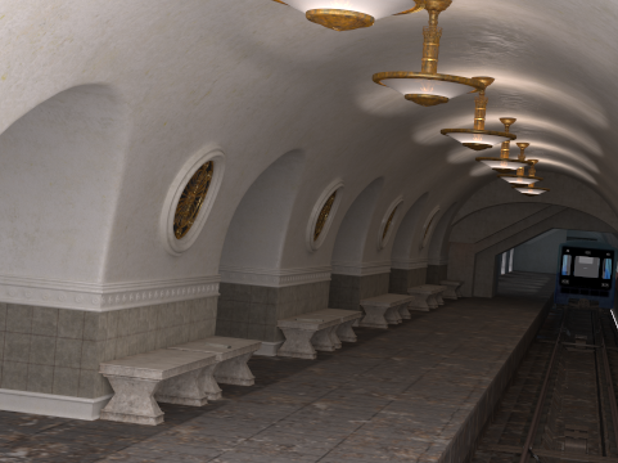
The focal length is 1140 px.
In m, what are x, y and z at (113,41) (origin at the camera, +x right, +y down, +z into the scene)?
(-1.41, -1.37, 8.39)

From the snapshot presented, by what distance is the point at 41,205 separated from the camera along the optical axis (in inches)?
411

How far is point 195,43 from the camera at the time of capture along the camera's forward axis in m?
9.44

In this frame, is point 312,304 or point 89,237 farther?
point 312,304

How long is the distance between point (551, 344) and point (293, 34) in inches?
943

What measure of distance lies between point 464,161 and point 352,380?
12.4 metres

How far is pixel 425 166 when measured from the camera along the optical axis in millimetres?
23168

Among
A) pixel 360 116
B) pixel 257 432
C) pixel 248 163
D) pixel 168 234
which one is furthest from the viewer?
pixel 360 116

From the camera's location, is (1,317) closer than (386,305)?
Yes

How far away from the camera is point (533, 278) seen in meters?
58.2

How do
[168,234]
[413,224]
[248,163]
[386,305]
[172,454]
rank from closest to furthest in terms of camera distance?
[172,454]
[168,234]
[248,163]
[386,305]
[413,224]

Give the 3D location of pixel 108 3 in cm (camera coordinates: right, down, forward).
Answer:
(-135, -154, 782)

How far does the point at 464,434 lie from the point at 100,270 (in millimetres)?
4226

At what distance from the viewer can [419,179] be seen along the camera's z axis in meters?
24.0

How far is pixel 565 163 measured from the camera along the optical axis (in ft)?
91.3

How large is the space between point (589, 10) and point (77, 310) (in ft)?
17.0

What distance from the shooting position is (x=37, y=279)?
34.4ft

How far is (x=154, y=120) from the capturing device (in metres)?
10.1

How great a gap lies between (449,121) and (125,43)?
11.3 meters

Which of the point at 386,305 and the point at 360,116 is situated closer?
the point at 360,116

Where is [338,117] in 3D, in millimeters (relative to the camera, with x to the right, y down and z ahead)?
(386, -1472, 14781)

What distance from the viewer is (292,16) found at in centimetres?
1003

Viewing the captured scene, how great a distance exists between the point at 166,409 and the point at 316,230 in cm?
697
